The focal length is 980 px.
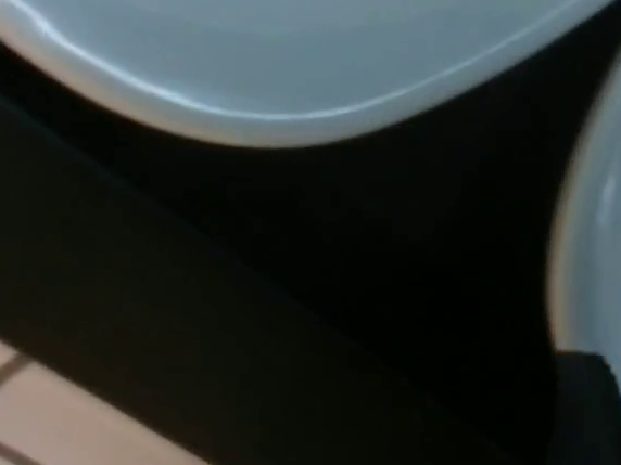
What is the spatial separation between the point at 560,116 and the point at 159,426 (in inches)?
2.94

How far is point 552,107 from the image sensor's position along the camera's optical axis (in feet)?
0.47

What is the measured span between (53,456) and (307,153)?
59 millimetres

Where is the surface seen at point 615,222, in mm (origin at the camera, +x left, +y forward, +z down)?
(-45, 142, -1)

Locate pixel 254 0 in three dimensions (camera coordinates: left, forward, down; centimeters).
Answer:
(0.7, 12.4, -2.9)

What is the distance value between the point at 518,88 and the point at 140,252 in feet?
0.19

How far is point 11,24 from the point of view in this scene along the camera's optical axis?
0.11m

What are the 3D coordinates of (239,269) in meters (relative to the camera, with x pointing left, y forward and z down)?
(0.009, 0.134, 0.005)

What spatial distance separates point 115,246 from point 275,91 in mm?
30

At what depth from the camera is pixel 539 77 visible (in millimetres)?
140

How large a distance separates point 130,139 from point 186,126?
16 mm

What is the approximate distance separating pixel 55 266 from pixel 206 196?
21 millimetres

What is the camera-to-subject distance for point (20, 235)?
12.7cm

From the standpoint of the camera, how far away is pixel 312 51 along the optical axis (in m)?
0.12

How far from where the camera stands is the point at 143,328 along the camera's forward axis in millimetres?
137

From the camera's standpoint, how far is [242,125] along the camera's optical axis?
0.383ft

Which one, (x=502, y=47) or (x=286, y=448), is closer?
(x=502, y=47)

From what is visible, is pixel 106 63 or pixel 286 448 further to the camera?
pixel 286 448

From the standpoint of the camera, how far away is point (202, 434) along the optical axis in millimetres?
148

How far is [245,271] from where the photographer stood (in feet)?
0.44
